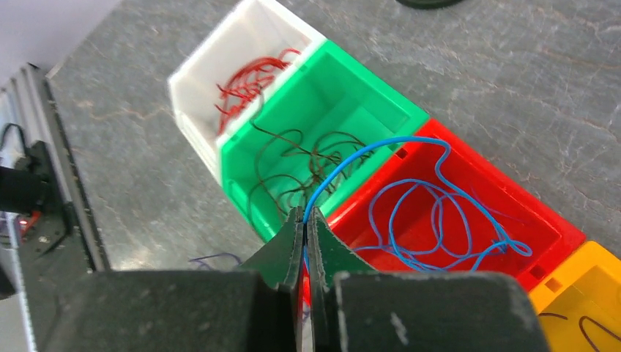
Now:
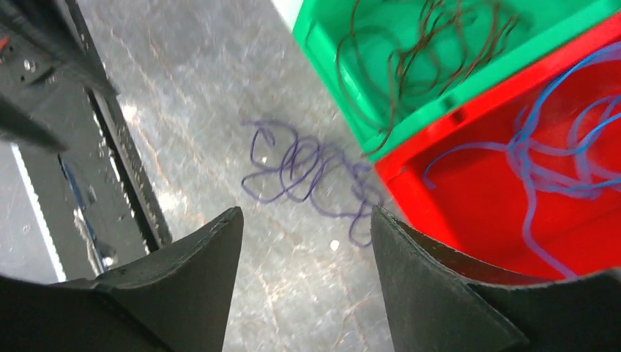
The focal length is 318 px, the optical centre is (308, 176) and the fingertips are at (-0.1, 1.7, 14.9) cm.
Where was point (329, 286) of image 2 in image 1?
out of view
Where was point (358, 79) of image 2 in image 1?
[266, 215]
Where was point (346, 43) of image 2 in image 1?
[257, 191]
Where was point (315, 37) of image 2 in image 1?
[232, 190]
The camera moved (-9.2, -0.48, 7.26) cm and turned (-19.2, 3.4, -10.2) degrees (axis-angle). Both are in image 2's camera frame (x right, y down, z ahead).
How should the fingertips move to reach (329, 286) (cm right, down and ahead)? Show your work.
Match in image 1: out of view, so can't triangulate
Estimated depth ≈ 27.4 cm
Right of the camera = (x − centre x) × depth / focal length = (329 − 308) × 27.4 / 318 = 1.8 cm
Down from the camera = (y − centre y) × depth / focal length = (286 − 176) × 27.4 / 318 = 9.5 cm
From the fingertips = (right, down, depth) − fingertips = (1.8, 9.5, 27.4) − (-0.1, 1.7, 14.9) = (1.9, 7.8, 12.5) cm
Between the fingers? no
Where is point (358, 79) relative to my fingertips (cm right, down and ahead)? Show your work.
Match in image 1: (266, 215)
Lens distortion: small
Corrected for the turn = (266, 215) rotated by (19.2, -3.4, 10.2) degrees = (249, 97)
Disparity in x = 249 − 358 = -109 px
Pixels from centre = 249 − 308 = -59 px
Depth = (focal length × move right − pixels from centre × move ahead) / disparity = (318 × (-9.2) − (-59) × 7.26) / (-109) = (-2925.6 − (-428.34)) / (-109) = -2497.26 / (-109) = 22.9 cm
Right of the camera = (x − centre x) × depth / focal length = (358 − 308) × 22.9 / 318 = 3.6 cm
Down from the camera = (y − centre y) × depth / focal length = (79 − 176) × 22.9 / 318 = -7.0 cm
From the fingertips = (right, down, depth) − fingertips = (3.6, -7.0, 22.9) − (-0.1, 1.7, 14.9) = (3.7, -8.7, 8.0) cm
Between the fingers? no
